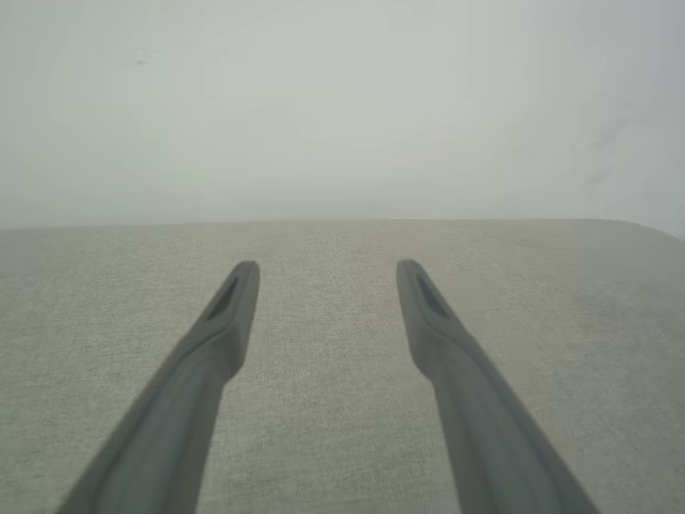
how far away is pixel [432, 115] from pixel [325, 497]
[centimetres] They're about 55.6 centimetres apart.
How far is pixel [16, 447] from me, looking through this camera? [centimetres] Depth: 17.9 centimetres.
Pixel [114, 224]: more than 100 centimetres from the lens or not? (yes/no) no
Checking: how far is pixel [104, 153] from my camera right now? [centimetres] It's roughly 50.1 centimetres from the lens.
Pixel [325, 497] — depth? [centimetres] Estimated at 17.9 centimetres.
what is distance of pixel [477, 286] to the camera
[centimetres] Approximately 34.1 centimetres.
